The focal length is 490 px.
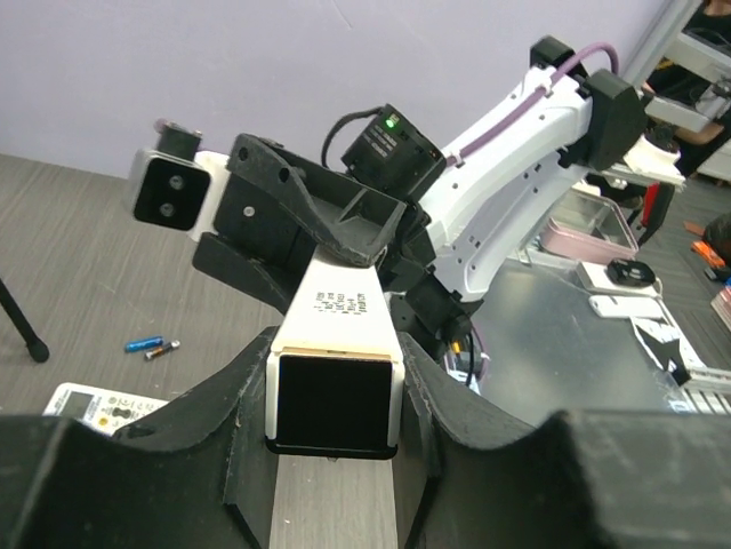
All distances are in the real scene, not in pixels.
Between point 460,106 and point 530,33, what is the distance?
13.6cm

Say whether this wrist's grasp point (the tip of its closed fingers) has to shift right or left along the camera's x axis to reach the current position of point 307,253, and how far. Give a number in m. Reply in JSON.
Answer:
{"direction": "left", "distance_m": 0.023}

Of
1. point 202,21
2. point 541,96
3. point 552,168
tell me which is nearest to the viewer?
point 541,96

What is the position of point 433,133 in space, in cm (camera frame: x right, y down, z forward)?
(10.9, -22.8, 80.3)

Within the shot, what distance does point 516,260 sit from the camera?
95.6 centimetres

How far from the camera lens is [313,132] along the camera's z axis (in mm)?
788

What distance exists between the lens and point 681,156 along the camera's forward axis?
148.0cm

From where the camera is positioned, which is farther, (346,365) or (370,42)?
(370,42)

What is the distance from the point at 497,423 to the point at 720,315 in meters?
3.141

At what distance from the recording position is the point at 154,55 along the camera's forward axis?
69.4cm

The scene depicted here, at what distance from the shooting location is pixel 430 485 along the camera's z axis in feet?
0.254

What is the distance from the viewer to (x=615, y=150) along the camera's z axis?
48.6cm

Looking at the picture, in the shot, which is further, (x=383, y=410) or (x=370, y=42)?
(x=370, y=42)

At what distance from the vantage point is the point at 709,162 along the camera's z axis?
3905mm

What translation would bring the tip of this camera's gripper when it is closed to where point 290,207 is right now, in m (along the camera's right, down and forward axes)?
(-0.027, -0.052, 0.095)

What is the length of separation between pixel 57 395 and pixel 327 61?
55.6cm

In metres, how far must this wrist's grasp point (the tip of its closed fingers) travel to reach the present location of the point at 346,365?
0.046

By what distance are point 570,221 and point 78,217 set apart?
3.164ft

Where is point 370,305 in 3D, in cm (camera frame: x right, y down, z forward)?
(0.1, 0.9, 14.2)

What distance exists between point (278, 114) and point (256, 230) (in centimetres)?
53.1

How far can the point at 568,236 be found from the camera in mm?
979

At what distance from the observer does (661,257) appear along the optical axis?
9.563 feet

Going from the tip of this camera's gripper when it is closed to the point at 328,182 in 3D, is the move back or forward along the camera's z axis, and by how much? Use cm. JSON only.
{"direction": "forward", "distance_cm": 12.7}

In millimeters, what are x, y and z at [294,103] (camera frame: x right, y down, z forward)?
(-111, -263, 756)

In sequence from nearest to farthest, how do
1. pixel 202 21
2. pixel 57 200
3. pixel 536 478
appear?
pixel 536 478
pixel 202 21
pixel 57 200

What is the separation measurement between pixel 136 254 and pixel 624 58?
30.23 inches

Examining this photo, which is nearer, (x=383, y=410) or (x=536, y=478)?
(x=536, y=478)
